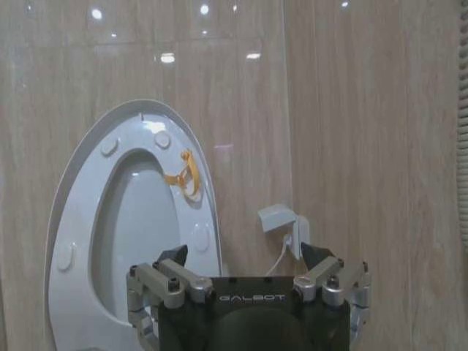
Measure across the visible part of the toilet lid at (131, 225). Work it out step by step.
Actual span ≈ 36.6 cm
Edges: (49, 226), (217, 224)
Span in the image = √((217 - 49)² + (226 - 224)²) = 168 px
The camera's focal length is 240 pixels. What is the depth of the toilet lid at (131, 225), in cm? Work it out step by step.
Depth = focal length · actual span / span in the image = 240 · 36.6 / 168 = 52.3 cm
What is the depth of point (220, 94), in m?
0.857
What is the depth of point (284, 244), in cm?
79.9
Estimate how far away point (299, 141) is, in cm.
79.2
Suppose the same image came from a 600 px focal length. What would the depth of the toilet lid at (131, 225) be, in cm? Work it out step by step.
Depth = focal length · actual span / span in the image = 600 · 36.6 / 168 = 130.7 cm
